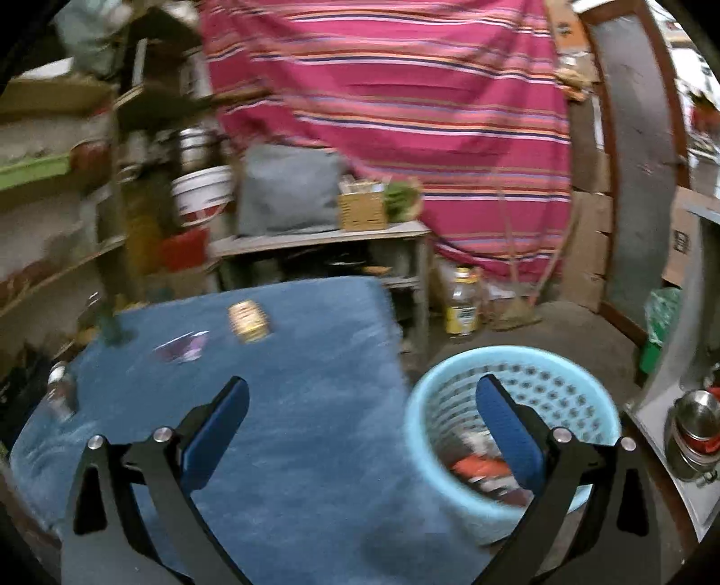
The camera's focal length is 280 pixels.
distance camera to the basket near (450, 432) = 36 centimeters.
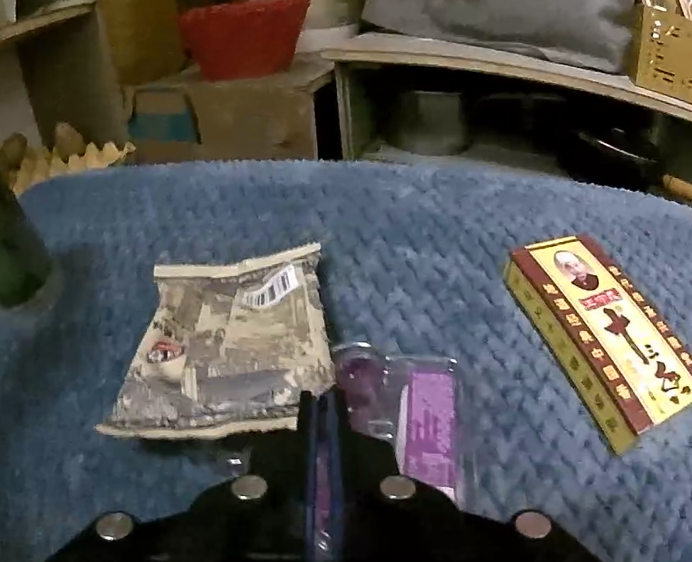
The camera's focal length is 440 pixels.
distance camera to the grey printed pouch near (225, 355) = 17 centimeters.
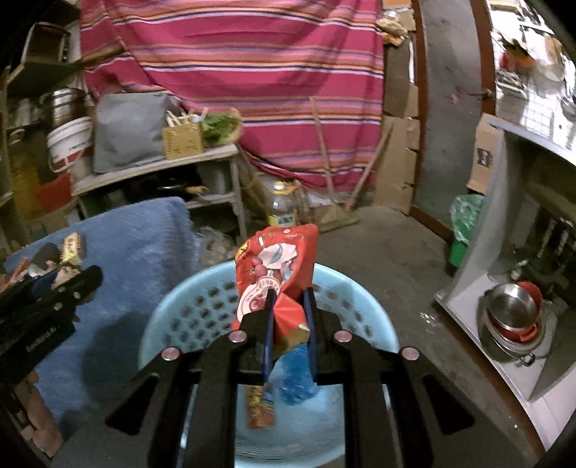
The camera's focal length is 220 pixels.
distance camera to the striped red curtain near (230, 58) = 83 centimeters.
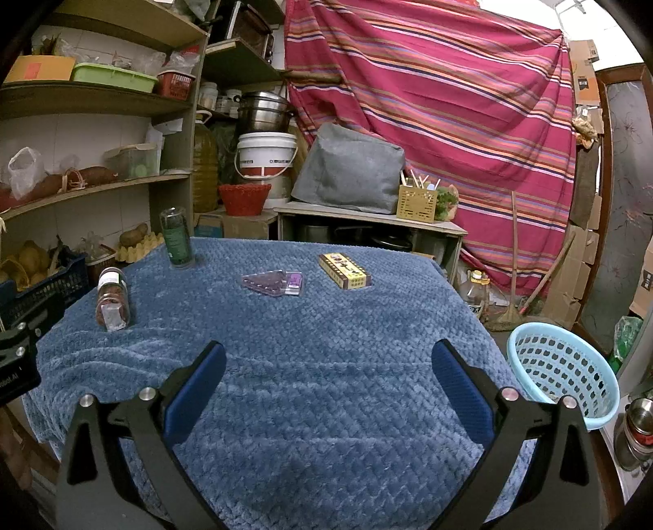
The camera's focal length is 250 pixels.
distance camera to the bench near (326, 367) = 25 centimeters.
